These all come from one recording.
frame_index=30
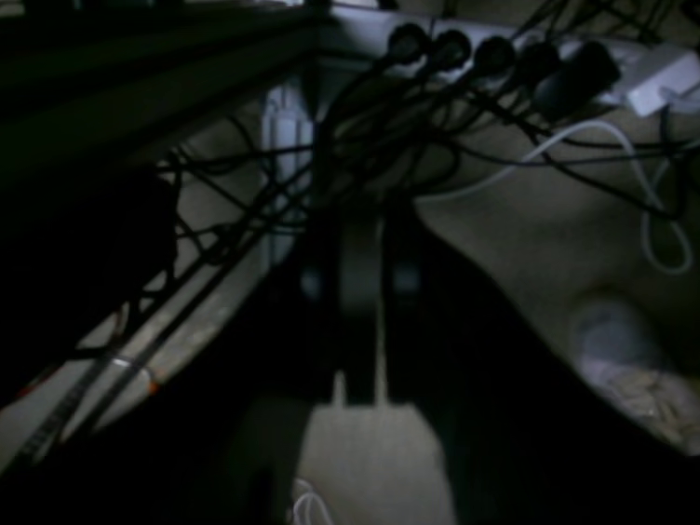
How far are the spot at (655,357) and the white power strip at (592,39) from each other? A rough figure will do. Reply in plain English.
Straight-line distance, the spot at (655,357) to the white power strip at (592,39): 40 cm.
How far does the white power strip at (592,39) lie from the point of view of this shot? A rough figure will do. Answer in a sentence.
As far as I can tell, the white power strip at (592,39) is 42 cm from the camera.
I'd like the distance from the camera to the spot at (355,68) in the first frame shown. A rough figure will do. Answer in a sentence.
In camera coordinates, the spot at (355,68) in the first frame shown has a depth of 52 cm.
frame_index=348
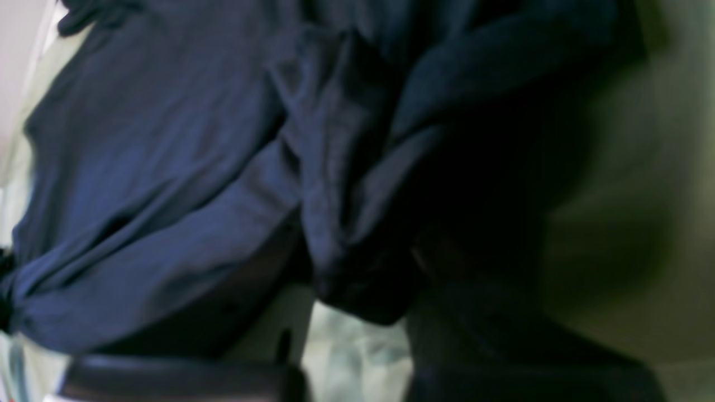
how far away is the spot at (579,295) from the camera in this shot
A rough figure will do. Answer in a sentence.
The spot at (579,295) is at a depth of 10 cm.
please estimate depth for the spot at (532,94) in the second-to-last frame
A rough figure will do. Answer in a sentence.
The camera sees the spot at (532,94) in the second-to-last frame at a depth of 45 cm.
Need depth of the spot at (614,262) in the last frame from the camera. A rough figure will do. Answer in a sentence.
The picture puts the spot at (614,262) in the last frame at a depth of 9 cm.
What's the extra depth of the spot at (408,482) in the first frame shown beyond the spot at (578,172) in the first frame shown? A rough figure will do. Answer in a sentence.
The front-to-back separation from the spot at (578,172) in the first frame shown back to the spot at (408,482) in the first frame shown is 24 cm.
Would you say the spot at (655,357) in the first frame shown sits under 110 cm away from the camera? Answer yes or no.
yes
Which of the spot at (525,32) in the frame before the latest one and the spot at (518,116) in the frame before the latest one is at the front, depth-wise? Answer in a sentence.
Measured from the camera, the closer of the spot at (525,32) in the frame before the latest one and the spot at (518,116) in the frame before the latest one is the spot at (525,32) in the frame before the latest one.
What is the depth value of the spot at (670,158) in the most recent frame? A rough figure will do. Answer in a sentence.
Measured from the camera, the spot at (670,158) in the most recent frame is 9 cm away.
